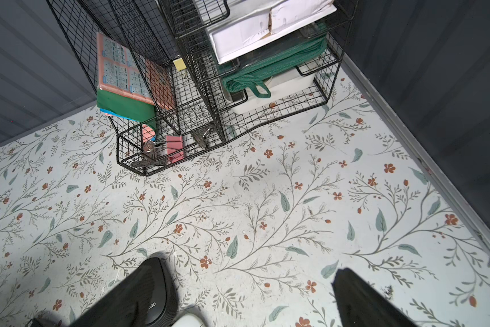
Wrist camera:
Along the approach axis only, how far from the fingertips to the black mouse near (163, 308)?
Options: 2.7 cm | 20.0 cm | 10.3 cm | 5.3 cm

10.3 cm

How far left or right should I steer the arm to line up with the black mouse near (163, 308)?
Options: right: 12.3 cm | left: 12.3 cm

left: 12.3 cm

